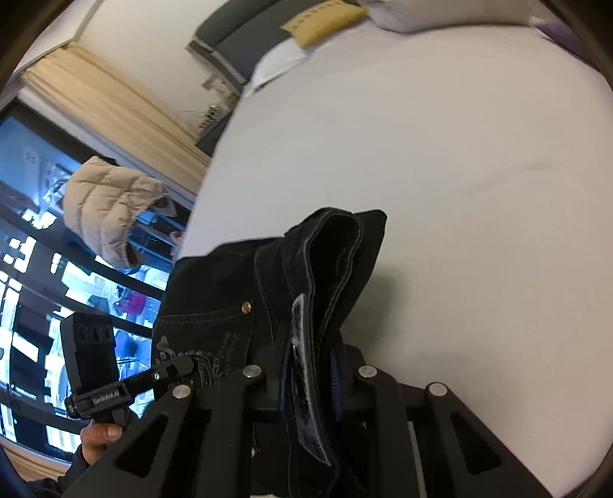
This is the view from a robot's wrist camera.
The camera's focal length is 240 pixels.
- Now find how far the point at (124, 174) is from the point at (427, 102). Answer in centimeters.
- 128.6 centimeters
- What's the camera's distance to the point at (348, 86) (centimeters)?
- 41.9 centimeters
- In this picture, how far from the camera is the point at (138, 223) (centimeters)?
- 106.9 centimeters
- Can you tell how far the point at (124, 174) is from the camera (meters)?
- 0.871 meters
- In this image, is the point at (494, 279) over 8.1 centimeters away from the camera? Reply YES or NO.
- YES
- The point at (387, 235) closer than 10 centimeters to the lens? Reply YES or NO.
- NO
